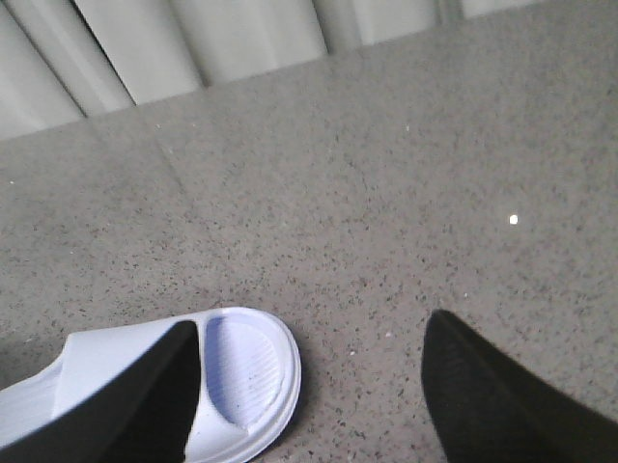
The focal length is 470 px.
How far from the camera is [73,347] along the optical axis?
274 mm

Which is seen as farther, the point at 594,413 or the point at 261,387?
the point at 261,387

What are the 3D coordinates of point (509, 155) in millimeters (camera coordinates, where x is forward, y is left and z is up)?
(369, -152, 51)

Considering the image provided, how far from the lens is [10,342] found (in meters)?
0.367

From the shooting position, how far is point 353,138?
17.37 inches

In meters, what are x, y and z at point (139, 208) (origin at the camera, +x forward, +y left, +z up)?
(0.452, 0.165, 0.012)

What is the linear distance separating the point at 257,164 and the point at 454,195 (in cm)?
19.1

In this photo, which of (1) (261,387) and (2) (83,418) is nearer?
(2) (83,418)

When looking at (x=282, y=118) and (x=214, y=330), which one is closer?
(x=214, y=330)

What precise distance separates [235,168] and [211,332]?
21.1 centimetres

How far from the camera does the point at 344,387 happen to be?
0.269 metres

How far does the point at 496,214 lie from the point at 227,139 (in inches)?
11.44

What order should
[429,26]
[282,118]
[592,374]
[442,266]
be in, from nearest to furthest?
[592,374], [442,266], [282,118], [429,26]

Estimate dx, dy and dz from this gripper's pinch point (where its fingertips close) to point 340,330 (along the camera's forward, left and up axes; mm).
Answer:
(180, -17, -37)

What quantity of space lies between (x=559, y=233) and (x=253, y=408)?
21.7 cm

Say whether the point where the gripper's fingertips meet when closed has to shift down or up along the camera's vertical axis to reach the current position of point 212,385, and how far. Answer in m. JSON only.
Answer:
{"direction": "down", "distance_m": 0.060}

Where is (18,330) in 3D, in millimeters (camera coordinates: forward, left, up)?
(376, 231, -86)

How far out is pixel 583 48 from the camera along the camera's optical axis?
17.57 inches

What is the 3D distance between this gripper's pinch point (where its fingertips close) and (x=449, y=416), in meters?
0.034

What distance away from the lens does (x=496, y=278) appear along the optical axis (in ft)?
0.962

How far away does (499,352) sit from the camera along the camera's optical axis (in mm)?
92

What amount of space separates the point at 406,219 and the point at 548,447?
0.291 m

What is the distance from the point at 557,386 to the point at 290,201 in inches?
9.33

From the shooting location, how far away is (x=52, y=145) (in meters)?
0.606

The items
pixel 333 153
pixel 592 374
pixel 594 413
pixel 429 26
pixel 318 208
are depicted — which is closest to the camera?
pixel 594 413

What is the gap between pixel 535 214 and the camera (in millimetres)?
321

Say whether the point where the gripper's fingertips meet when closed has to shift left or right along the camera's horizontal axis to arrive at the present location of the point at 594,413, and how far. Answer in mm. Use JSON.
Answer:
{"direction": "right", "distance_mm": 42}
